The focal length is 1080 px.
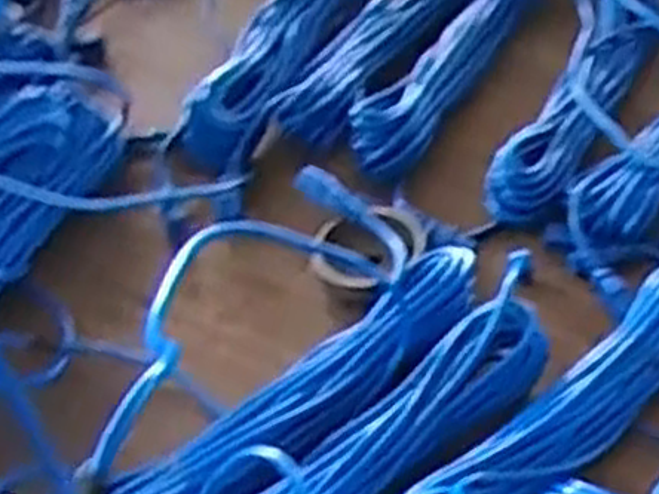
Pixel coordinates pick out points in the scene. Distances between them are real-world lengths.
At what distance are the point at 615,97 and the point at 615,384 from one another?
34.7 centimetres

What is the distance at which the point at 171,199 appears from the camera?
3.243 feet

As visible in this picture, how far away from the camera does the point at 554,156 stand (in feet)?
3.039

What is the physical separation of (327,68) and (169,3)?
276mm

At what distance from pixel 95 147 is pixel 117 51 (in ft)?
0.763

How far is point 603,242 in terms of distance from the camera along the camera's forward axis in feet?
2.873

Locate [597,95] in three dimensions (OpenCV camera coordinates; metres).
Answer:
(0.242, -0.139, 0.971)

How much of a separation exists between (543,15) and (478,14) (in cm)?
7.2

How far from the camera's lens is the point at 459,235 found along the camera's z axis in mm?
904

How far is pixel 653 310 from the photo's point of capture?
759 mm

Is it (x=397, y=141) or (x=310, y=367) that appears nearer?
(x=310, y=367)

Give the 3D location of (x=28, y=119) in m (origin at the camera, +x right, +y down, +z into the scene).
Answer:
(-0.236, -0.101, 0.960)

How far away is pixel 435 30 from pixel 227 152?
9.79 inches

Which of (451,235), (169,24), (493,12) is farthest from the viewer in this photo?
(169,24)

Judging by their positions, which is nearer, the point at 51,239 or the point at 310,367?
the point at 310,367

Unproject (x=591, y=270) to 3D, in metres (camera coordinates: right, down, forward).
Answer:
(0.206, 0.018, 0.840)

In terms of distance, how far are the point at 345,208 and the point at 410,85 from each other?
17.1cm

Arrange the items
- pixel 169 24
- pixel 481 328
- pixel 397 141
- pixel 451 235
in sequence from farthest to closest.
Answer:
1. pixel 169 24
2. pixel 397 141
3. pixel 451 235
4. pixel 481 328

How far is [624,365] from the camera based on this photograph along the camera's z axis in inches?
29.02

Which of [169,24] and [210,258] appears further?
[169,24]

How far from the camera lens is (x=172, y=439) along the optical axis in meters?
0.806

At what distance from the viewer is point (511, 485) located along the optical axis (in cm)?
69.2

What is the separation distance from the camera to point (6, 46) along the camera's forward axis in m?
1.174
